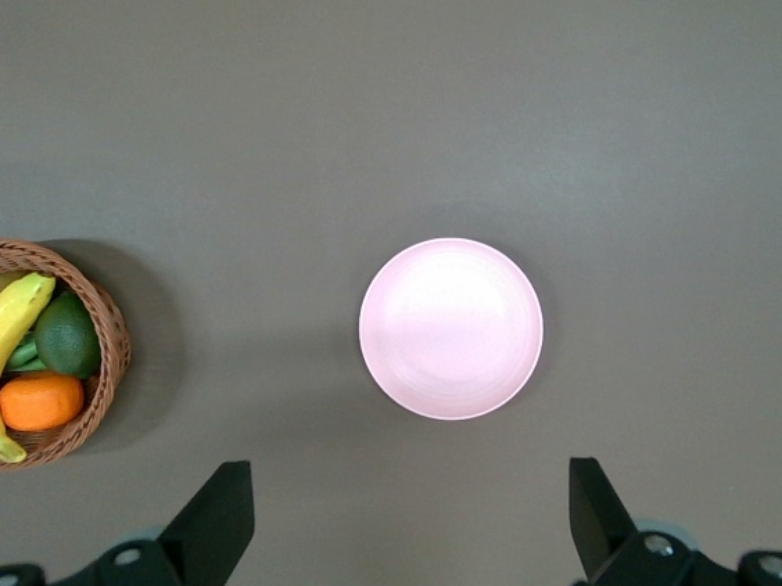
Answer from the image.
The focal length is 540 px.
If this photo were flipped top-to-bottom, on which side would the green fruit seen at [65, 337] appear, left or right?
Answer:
left
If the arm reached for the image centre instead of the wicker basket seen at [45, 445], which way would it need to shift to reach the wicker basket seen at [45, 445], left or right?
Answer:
left
